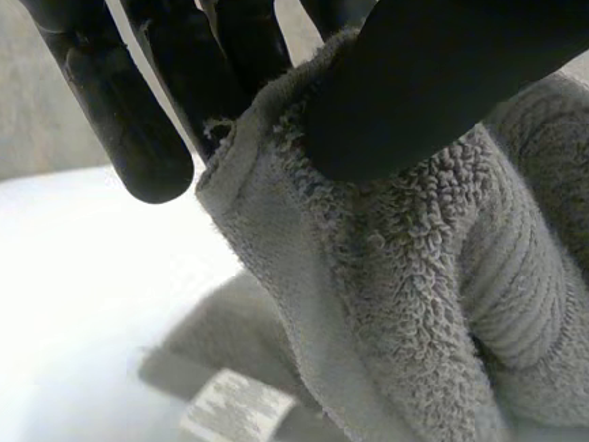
Q1. Distance of the spot at (30,361) from the lens?
Options: 0.187 meters | 0.369 meters | 0.726 meters
A1. 0.369 meters

Q2. Report the depth value at the spot at (140,268).
Options: 0.461 meters | 0.993 meters
A2. 0.461 meters

Q3. From the camera's point of view, which is nearer: the spot at (147,242) or the spot at (124,366)?
Options: the spot at (124,366) | the spot at (147,242)
A3. the spot at (124,366)

Q4. Depth reading at the spot at (119,212)?
Options: 0.542 meters | 0.300 meters
A4. 0.542 meters

